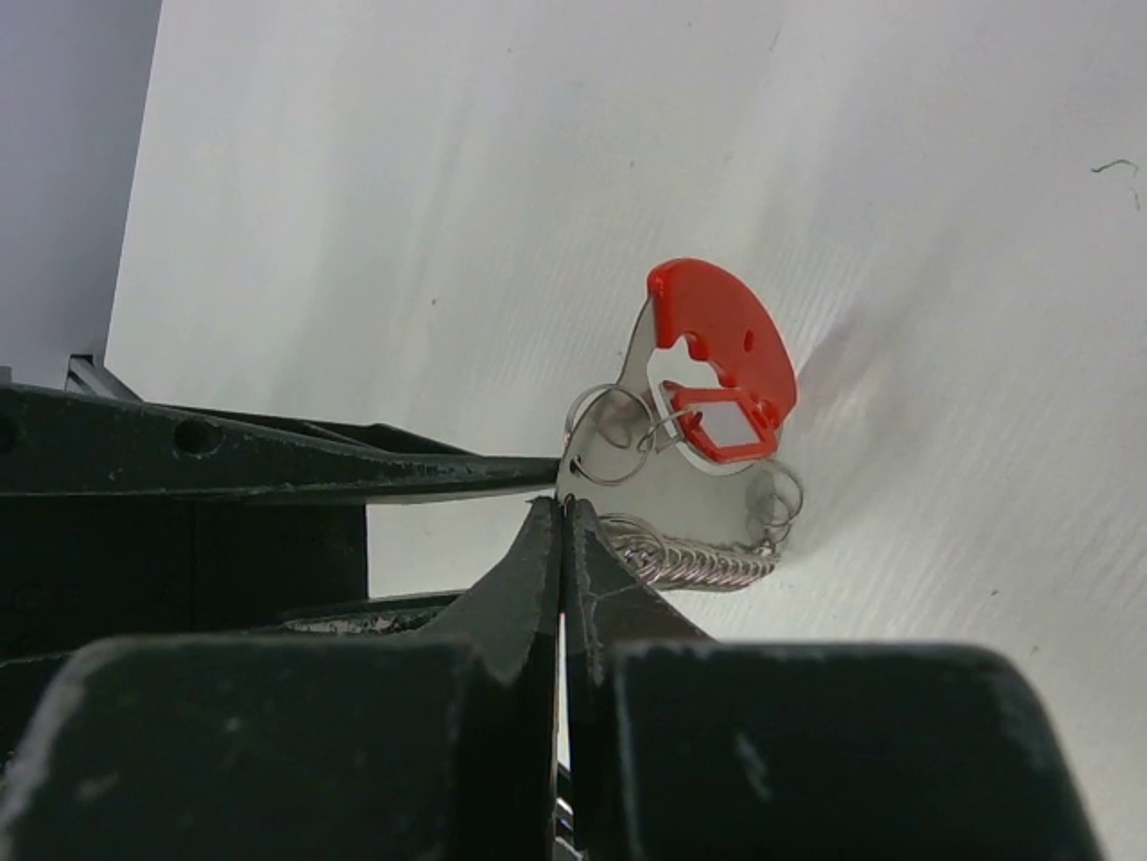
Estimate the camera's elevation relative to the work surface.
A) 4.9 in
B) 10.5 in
B
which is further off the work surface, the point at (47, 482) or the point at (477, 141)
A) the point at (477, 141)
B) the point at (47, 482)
B
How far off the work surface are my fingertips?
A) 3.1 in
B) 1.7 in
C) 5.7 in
C
